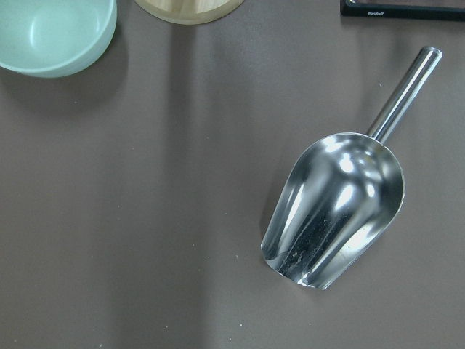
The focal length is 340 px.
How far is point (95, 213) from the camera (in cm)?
32.9
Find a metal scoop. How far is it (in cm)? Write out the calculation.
Pixel: (338, 207)
Endpoints: (331, 135), (401, 205)
Size in the image = sqrt((401 - 331)^2 + (205 - 135)^2) = 99 px
True size ≈ 8.4 cm
Distance from the camera = focal length * true size / size in the image = 340 * 8.4 / 99 = 28.8 cm
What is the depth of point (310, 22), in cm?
34.8
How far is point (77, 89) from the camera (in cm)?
34.3
